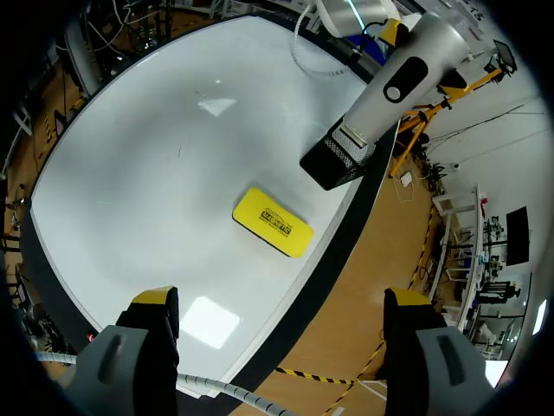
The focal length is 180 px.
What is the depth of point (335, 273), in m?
0.290
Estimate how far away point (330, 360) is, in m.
1.050
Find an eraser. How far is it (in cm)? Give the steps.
Pixel: (273, 220)
Edge pixels: (239, 199), (308, 246)
Size in pixels = √((308 - 239)² + (246 - 199)²) = 83 px
Physical size ≈ 11.3 cm
Depth = focal length · physical size / size in pixels = 180 · 11.3 / 83 = 24.5 cm
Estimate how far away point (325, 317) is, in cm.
110.1
